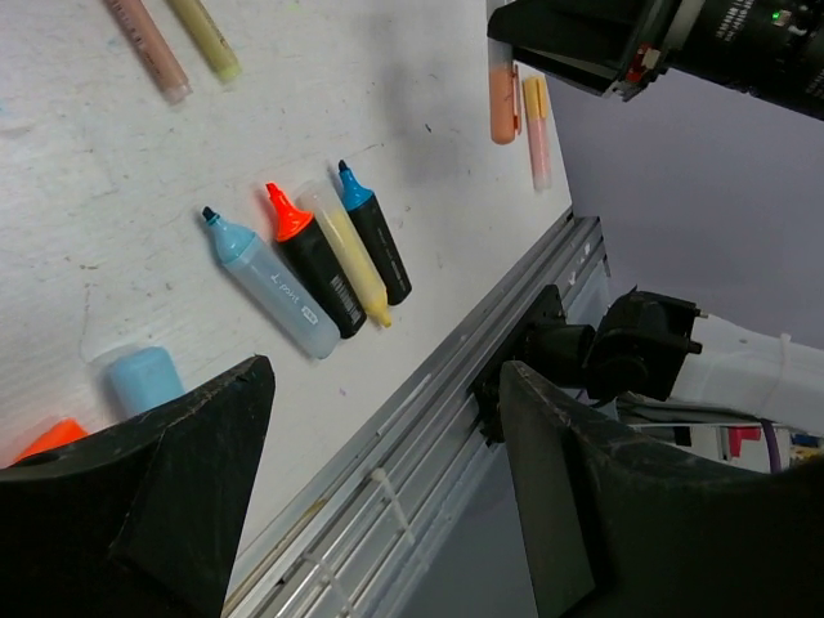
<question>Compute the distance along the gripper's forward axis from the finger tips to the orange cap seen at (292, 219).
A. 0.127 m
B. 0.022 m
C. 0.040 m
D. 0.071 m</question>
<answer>A</answer>
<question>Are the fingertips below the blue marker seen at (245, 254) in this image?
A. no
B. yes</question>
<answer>B</answer>
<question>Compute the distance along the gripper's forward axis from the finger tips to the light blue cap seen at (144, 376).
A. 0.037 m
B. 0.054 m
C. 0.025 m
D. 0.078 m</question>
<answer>C</answer>
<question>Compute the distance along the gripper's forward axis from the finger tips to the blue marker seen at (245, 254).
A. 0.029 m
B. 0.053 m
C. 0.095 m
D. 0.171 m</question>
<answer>C</answer>
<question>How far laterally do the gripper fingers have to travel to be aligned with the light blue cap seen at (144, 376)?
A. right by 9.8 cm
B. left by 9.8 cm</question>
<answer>B</answer>
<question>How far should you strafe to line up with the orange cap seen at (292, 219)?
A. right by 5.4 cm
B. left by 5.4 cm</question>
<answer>B</answer>
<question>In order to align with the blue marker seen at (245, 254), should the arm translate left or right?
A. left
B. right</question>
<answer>A</answer>
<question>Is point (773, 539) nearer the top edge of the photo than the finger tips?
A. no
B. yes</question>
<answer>A</answer>
